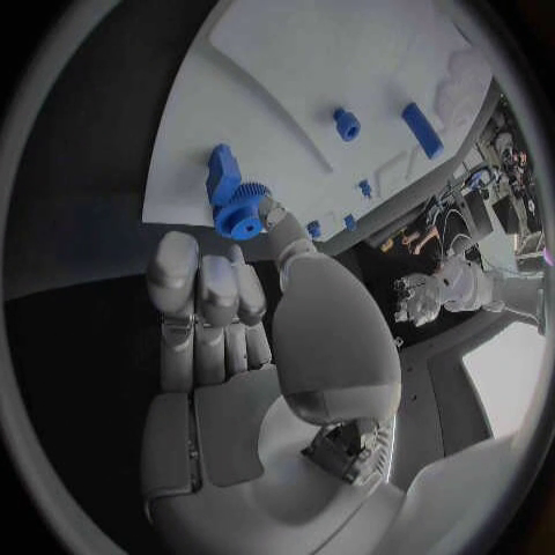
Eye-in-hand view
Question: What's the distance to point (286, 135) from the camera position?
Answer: 8.8 cm

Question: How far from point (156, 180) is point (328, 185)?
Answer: 17.4 cm

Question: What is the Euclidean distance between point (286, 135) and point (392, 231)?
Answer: 160.6 cm

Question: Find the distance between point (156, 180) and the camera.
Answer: 7.9 cm

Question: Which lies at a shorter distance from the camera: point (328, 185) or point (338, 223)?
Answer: point (328, 185)

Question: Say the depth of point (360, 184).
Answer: 18.6 cm

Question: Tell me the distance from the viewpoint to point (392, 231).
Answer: 120.3 cm

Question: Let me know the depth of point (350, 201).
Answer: 23.2 cm

